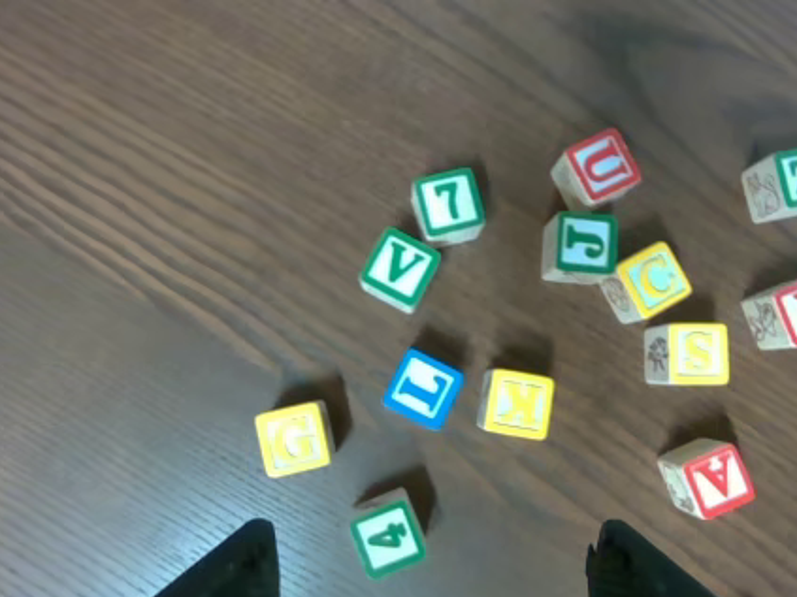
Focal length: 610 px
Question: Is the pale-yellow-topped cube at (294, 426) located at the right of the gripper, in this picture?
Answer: Nope.

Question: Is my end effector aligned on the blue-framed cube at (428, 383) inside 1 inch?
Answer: Nope.

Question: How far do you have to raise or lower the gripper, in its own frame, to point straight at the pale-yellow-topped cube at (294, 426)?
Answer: Move the gripper 0.090 metres down.

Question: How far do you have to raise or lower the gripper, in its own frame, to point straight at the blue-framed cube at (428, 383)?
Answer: Move the gripper 0.074 metres down.

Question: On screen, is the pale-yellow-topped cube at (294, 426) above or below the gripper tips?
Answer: In the picture, the pale-yellow-topped cube at (294, 426) is above the gripper tips.

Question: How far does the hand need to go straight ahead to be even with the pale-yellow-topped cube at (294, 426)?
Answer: Roughly 0.168 metres ahead of the tips.

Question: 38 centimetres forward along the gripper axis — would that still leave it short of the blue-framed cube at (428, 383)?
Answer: Nope.

